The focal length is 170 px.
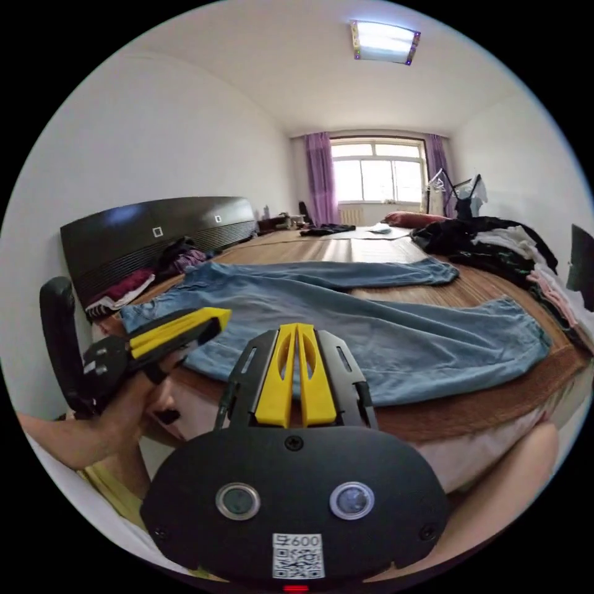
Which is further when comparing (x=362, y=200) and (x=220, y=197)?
(x=362, y=200)

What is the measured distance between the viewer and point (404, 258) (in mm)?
628

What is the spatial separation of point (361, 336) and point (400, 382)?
10.7cm

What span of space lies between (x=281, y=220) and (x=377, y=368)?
270.4 cm

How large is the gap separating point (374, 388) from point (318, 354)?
0.518 feet

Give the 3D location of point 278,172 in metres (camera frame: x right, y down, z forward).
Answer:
(-0.375, -2.719, 3.060)

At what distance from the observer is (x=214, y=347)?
0.303m

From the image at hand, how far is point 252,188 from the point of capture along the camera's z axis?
232.1cm

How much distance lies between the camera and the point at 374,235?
1.185 m

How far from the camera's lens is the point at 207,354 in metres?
0.289

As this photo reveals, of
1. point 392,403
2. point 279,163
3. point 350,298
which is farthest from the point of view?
point 279,163

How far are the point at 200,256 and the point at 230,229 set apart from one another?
99.7cm

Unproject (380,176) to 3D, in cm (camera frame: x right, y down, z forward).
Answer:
(209.2, -314.7, 335.8)

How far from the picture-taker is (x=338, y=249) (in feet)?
2.849

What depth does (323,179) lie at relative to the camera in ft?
12.100

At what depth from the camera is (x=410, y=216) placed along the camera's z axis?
1281mm

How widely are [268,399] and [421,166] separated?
5345 mm

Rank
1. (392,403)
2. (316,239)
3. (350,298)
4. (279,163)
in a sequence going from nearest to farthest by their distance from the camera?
(392,403) → (350,298) → (316,239) → (279,163)

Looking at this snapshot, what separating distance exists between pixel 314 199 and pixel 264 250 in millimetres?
3774

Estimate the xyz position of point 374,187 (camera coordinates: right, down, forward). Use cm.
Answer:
(194.6, -286.8, 354.6)

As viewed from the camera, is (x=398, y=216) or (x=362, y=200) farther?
(x=362, y=200)

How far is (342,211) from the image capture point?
4008 mm
